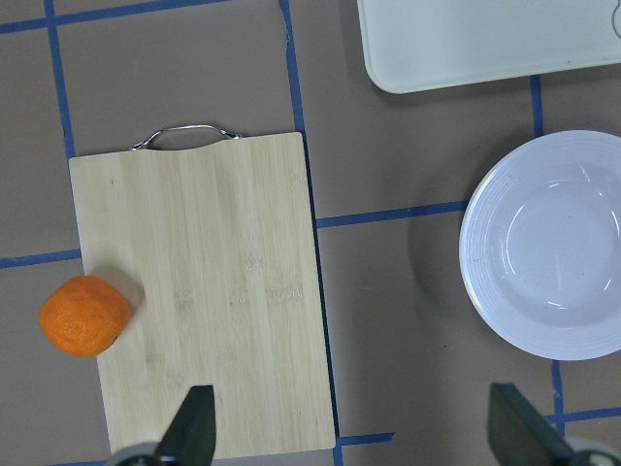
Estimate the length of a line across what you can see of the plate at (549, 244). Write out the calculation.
True span ≈ 21.3 cm
Endpoints: (539, 137), (539, 356)
Apparent span = 356 - 137 = 219 px
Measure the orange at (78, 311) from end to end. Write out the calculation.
True span ≈ 7.1 cm
Endpoints: (55, 292), (114, 341)
Apparent span = √((114 - 55)² + (341 - 292)²) = 77 px
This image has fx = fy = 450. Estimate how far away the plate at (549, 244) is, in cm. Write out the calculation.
Depth = focal length × true span / apparent span = 450 × 21.3 / 219 = 43.8 cm
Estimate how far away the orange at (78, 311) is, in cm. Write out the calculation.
Depth = focal length × true span / apparent span = 450 × 7.1 / 77 = 41.5 cm
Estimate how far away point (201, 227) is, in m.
0.47
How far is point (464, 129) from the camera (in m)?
0.46
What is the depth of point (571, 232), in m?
0.46
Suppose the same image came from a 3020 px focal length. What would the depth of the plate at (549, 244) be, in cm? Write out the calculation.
Depth = focal length × true span / apparent span = 3020 × 21.3 / 219 = 293.7 cm
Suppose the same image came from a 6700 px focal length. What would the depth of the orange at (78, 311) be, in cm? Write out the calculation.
Depth = focal length × true span / apparent span = 6700 × 7.1 / 77 = 617.8 cm
